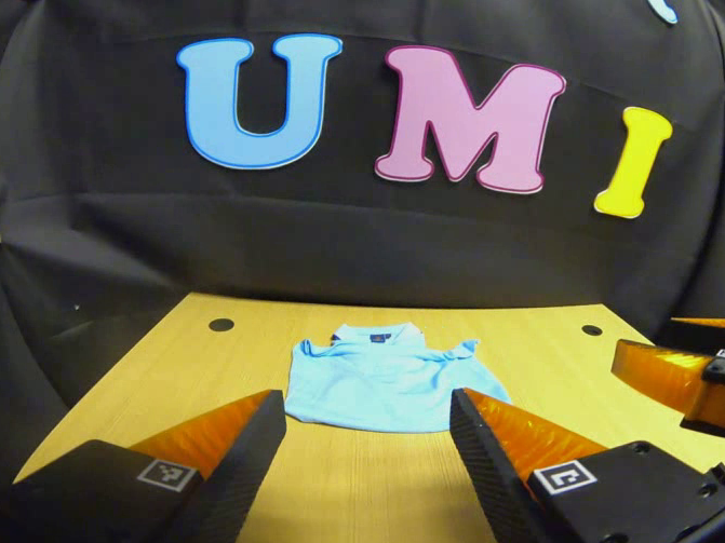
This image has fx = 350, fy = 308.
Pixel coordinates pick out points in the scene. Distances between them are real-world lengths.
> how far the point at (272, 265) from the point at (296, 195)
177 millimeters
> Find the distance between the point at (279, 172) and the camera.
594 millimeters
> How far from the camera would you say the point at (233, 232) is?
652 millimeters
